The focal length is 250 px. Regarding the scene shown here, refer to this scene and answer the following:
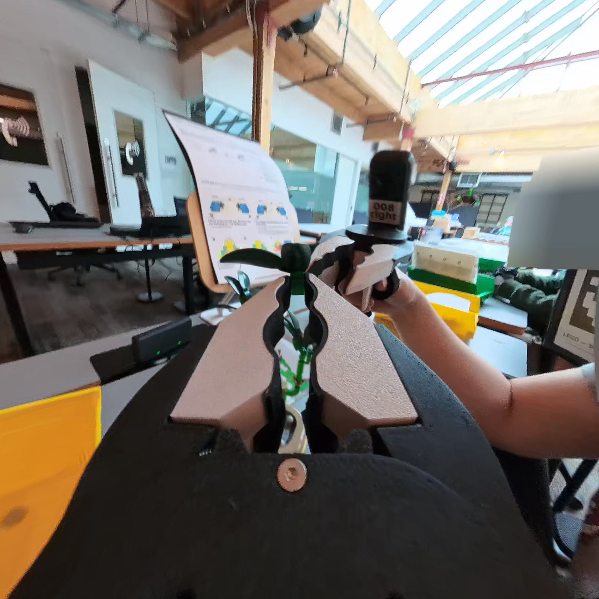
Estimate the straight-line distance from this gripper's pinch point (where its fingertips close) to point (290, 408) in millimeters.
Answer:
273

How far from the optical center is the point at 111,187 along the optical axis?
3536 millimetres

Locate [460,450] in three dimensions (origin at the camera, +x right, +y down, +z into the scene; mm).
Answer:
(37, 34, 57)

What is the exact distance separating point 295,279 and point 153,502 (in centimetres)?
10.8

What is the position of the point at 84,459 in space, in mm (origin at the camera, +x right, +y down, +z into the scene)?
(-264, 196, 309)

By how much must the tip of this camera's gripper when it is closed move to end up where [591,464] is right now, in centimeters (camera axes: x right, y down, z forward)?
(94.1, 54.5, 65.7)

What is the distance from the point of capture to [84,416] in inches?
11.69

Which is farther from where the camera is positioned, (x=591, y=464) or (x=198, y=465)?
(x=591, y=464)

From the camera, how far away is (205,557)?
40 millimetres

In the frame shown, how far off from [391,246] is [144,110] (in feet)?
16.270

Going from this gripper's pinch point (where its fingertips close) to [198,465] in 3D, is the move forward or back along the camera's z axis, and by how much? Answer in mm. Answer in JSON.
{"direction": "back", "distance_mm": 101}

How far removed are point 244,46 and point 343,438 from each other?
216.69 inches

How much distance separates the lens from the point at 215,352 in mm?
84

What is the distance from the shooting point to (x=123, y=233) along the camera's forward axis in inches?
60.55

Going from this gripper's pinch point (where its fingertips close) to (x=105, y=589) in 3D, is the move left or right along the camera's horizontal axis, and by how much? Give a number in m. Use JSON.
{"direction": "left", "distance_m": 0.029}

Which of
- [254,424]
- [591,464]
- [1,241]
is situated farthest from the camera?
[1,241]

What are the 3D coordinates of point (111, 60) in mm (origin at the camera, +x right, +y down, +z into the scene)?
(-2461, -3117, 3285)

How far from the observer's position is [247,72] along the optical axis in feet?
13.297

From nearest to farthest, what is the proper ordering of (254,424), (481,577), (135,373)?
(481,577) → (254,424) → (135,373)

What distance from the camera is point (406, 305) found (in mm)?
338

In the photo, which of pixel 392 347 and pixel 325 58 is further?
pixel 325 58

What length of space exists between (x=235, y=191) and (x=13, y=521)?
2.050ft

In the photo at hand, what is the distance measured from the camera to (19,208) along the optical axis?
3.099 metres

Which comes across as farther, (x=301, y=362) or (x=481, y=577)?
(x=301, y=362)

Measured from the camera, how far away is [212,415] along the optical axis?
0.213 ft

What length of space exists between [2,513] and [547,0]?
740.1 cm

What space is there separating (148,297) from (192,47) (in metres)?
3.691
